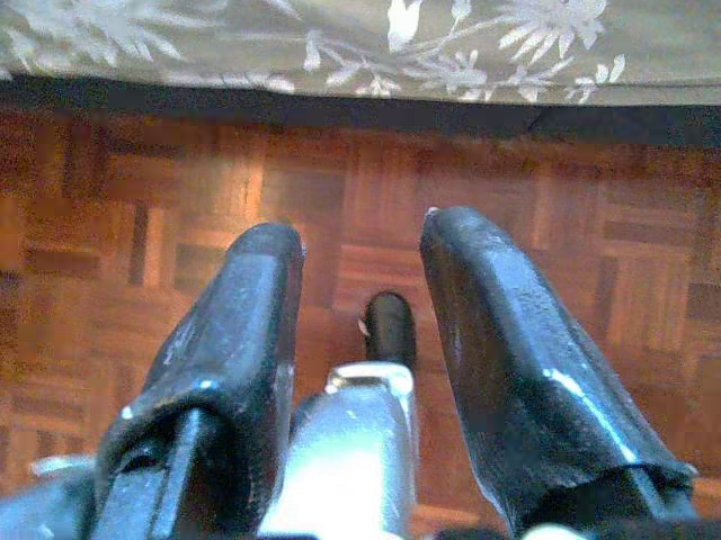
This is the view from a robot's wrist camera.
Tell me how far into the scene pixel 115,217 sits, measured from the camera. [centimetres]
73.2 cm.
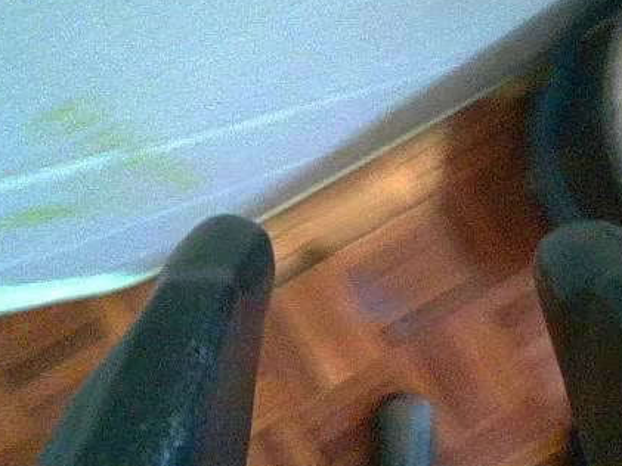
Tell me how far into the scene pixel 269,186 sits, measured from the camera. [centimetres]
48.6 cm.
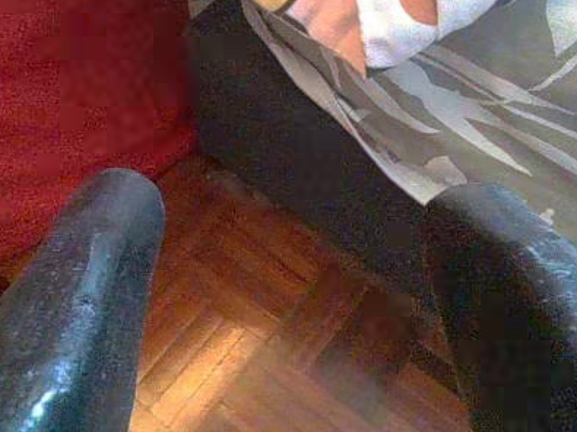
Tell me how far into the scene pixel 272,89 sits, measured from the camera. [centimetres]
48.5 cm.
